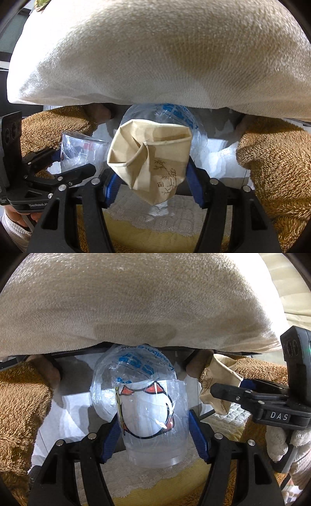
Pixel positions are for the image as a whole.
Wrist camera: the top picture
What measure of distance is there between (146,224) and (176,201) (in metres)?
0.137

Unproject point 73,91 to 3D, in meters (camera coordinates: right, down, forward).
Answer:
(-0.106, -0.050, 0.126)

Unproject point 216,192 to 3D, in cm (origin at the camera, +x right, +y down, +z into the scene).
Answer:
(4.0, 4.0, 6.0)

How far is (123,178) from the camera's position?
8.6cm

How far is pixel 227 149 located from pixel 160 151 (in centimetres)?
42.2

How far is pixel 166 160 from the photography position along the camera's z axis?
9.9 centimetres

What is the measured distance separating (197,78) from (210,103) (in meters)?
0.064

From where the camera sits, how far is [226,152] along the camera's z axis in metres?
0.402

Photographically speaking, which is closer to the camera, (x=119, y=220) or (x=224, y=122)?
(x=119, y=220)

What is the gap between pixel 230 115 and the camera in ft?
1.258

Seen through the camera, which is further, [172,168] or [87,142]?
[87,142]

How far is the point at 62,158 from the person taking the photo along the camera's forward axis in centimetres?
11.8

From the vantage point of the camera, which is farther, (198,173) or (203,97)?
(203,97)

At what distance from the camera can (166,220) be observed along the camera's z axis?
25.0 centimetres

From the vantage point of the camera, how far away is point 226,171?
0.405 metres

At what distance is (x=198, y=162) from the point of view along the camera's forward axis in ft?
1.449

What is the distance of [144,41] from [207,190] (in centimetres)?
9.4
